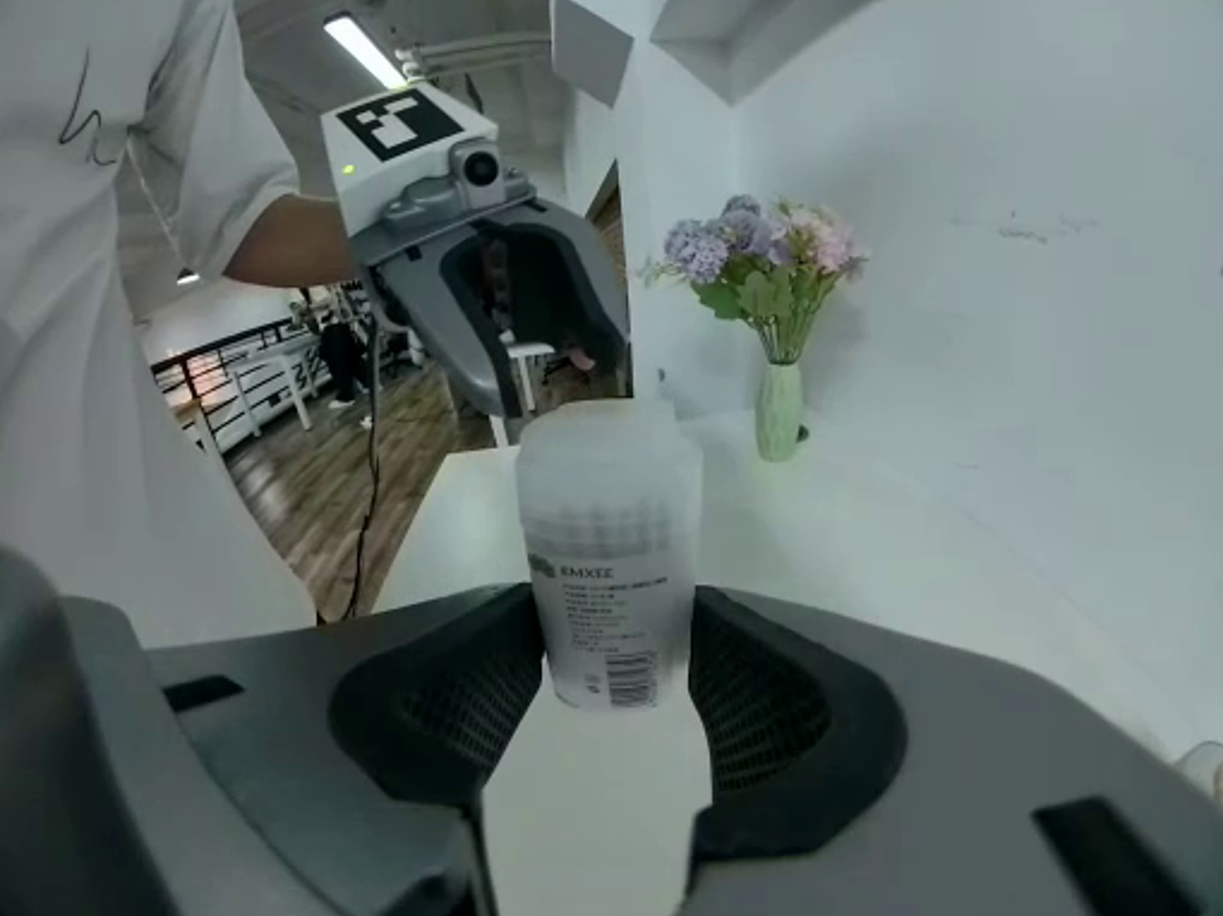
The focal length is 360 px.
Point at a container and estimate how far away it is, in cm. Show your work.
Pixel: (607, 567)
Edge pixels: (528, 555), (694, 555)
Size in the image = 694 - 528 = 166 px
Physical size: about 4.1 cm
Distance from the camera = focal length * physical size / size in the image = 360 * 4.1 / 166 = 8.9 cm
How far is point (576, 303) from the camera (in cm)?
16.4
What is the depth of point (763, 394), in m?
0.42
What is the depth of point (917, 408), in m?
0.35
